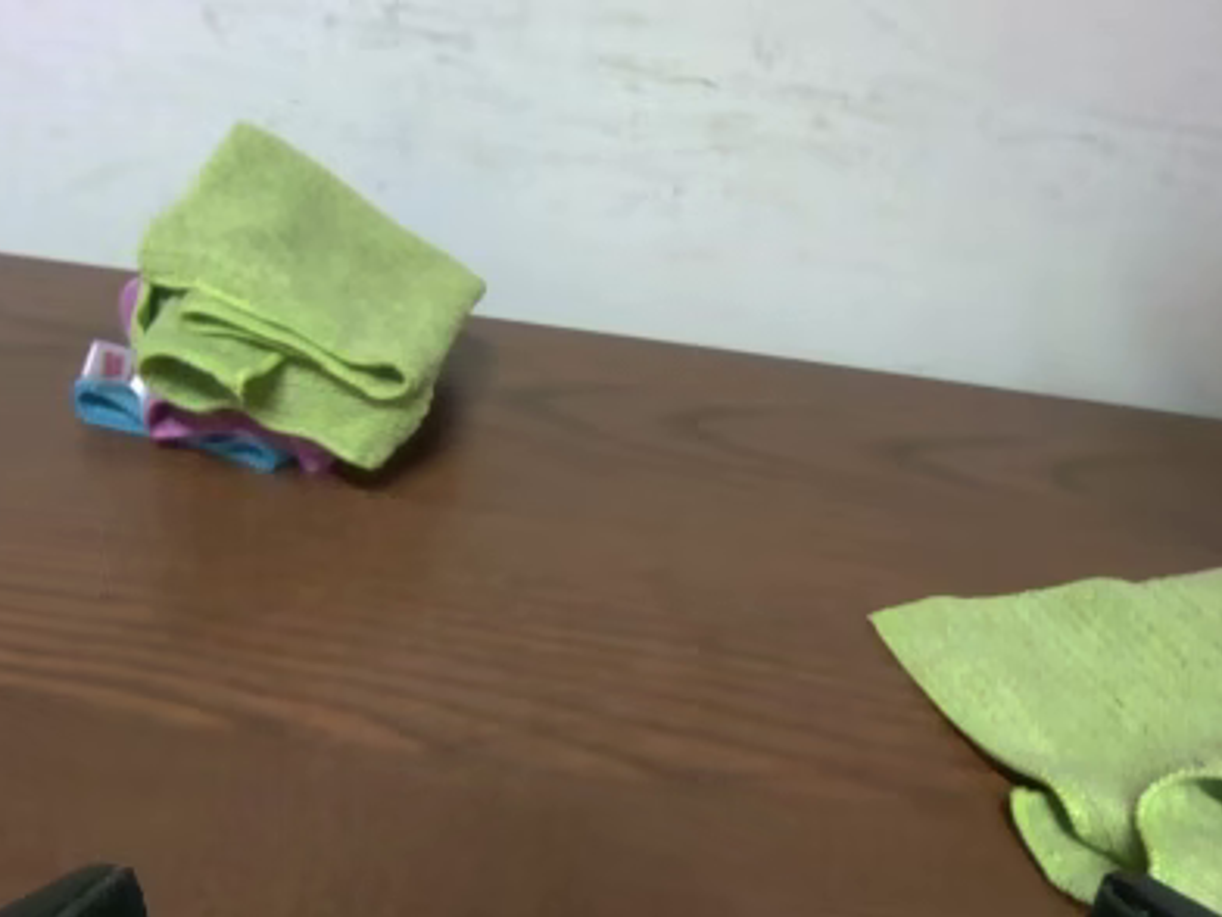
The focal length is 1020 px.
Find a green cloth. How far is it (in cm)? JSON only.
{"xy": [303, 310], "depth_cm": 40.6}
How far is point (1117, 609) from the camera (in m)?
0.432
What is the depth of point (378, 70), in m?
0.551
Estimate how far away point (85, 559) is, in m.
0.377
